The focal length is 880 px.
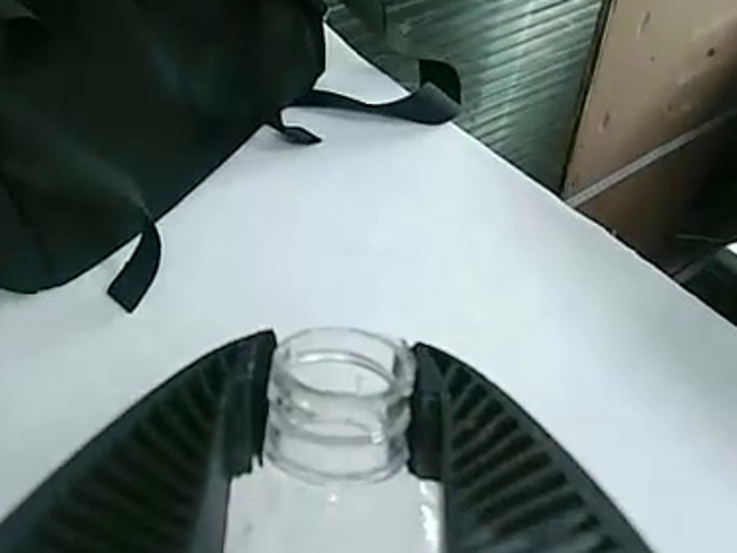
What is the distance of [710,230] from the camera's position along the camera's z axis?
1.75m

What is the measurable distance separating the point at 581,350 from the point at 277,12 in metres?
0.33

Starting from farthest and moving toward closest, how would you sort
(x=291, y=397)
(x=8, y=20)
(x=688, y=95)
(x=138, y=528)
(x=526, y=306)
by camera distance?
(x=688, y=95)
(x=526, y=306)
(x=8, y=20)
(x=291, y=397)
(x=138, y=528)

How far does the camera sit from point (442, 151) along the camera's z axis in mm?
683

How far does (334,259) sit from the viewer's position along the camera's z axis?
0.59 metres

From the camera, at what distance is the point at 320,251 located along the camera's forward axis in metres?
0.60

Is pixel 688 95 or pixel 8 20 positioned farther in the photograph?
pixel 688 95

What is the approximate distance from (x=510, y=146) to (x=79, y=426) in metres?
0.89

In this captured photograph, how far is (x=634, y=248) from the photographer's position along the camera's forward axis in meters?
1.62

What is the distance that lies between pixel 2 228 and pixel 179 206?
13.0cm

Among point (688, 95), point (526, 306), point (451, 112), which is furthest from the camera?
point (688, 95)

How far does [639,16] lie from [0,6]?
936 mm

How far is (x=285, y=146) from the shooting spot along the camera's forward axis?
2.222 feet

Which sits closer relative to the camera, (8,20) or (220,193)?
(8,20)

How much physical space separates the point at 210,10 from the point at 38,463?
33.5 cm

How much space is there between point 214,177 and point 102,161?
11.0 centimetres

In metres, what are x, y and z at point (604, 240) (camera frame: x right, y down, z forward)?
(0.167, -0.026, 0.622)

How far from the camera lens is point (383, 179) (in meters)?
0.66

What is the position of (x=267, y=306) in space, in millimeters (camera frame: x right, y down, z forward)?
(-64, 19, 561)

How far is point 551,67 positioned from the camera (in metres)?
1.18

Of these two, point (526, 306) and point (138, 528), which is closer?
point (138, 528)

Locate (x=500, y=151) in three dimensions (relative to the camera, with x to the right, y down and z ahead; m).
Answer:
(0.190, -0.179, 1.258)

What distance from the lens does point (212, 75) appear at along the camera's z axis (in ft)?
2.08
